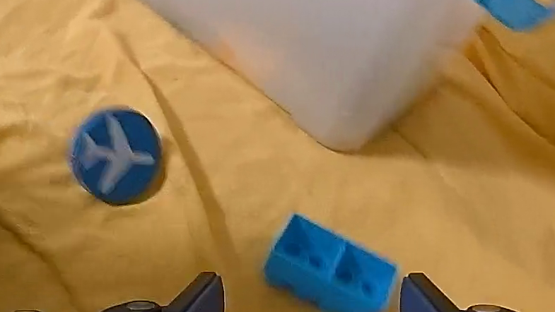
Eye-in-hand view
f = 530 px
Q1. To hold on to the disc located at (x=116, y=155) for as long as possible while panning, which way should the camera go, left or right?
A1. Left.

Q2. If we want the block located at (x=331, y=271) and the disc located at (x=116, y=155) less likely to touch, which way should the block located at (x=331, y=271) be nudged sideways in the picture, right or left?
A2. Right.

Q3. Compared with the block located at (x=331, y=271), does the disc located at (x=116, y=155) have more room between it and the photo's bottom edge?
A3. Yes.

